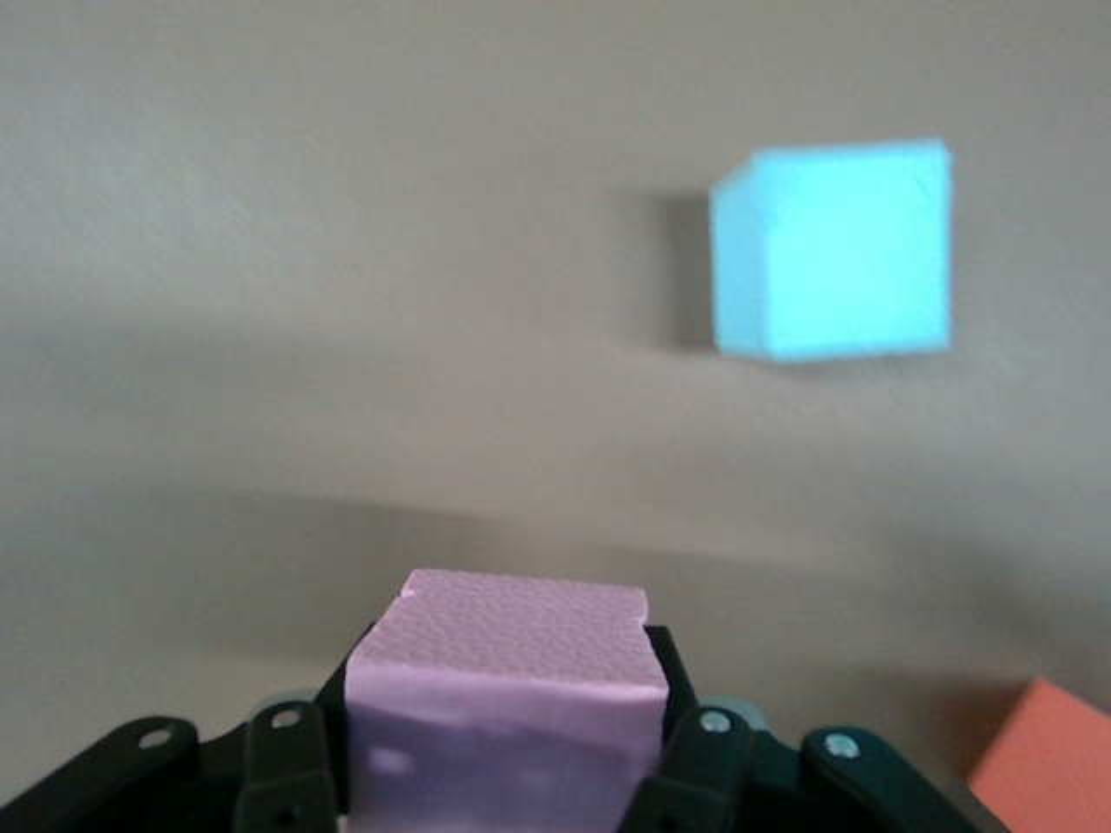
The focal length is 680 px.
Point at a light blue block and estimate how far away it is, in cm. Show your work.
Pixel: (832, 249)
Edge pixels: (711, 256), (951, 247)
Size in pixels = √((951 - 711)² + (256 - 247)²) = 240 px
True size ≈ 7.9 cm
Depth = focal length · true size / size in pixels = 680 · 7.9 / 240 = 22.4 cm
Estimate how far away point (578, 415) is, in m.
0.268
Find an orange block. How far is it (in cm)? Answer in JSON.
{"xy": [1049, 764], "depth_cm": 26.4}
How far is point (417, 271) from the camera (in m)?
0.259
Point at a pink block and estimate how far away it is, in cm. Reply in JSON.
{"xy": [504, 695], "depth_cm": 11.6}
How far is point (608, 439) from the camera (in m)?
0.270
